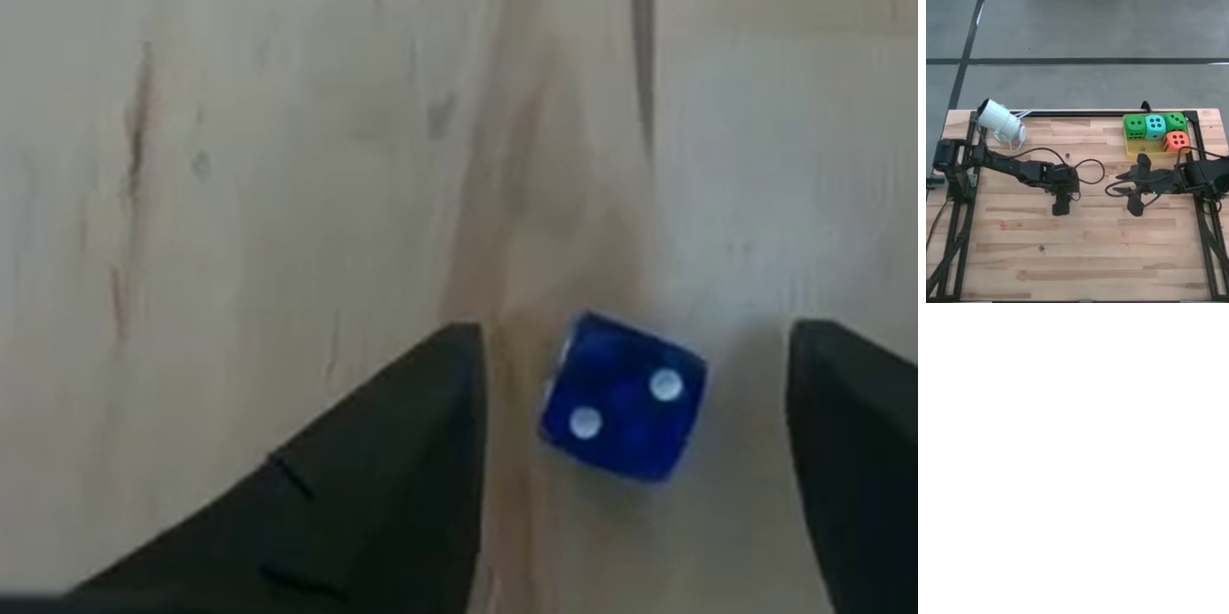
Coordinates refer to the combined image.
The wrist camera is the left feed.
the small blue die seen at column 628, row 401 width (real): 1.5 centimeters.
